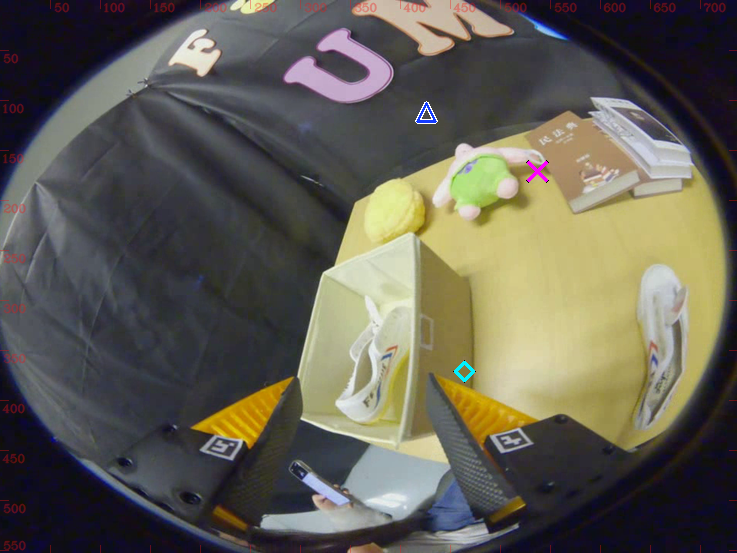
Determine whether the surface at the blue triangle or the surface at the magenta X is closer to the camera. The surface at the magenta X
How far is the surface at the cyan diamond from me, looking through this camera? 11.9 in
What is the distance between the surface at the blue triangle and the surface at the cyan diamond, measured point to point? 32.7 in
